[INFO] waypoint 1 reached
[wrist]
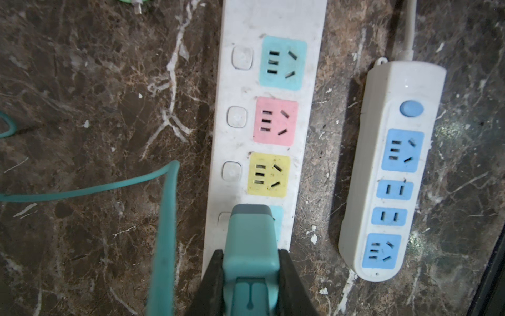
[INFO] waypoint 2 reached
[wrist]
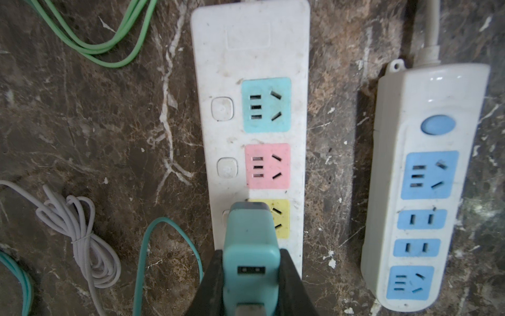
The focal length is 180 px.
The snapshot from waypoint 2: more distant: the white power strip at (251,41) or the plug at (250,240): white power strip
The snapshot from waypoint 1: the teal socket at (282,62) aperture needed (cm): 3.4
